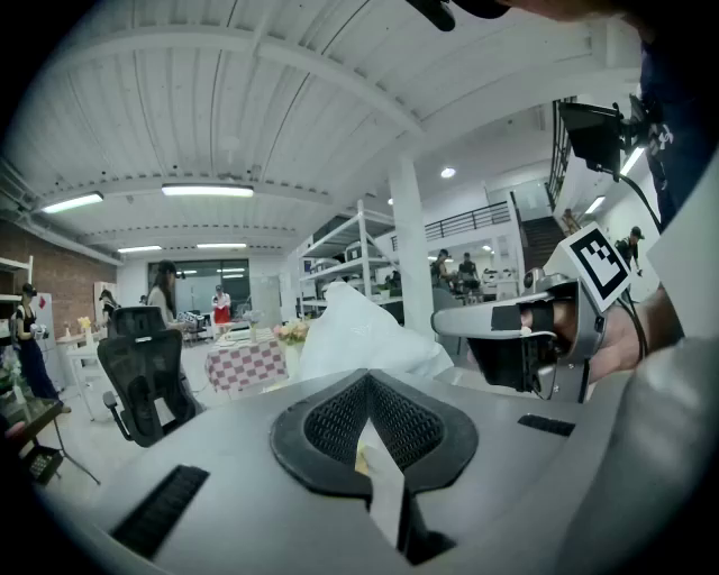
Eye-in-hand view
Find the distance between the spot at pixel (318, 144) and the camera. Give it in meters. A rough figure will do. 1.7
Estimate depth: the spot at pixel (481, 200). Give it in meters. A rough figure will do. 5.8
quick q: the spot at pixel (325, 191) under 1.3 meters from the cam? Write 1 for yes and 0 for no. 0
Give me the depth of the spot at pixel (507, 224). Give it in meters. A rough figure will do. 5.1
Let me know the depth of the spot at pixel (412, 313). Give it in meters. A rough figure will do. 1.7
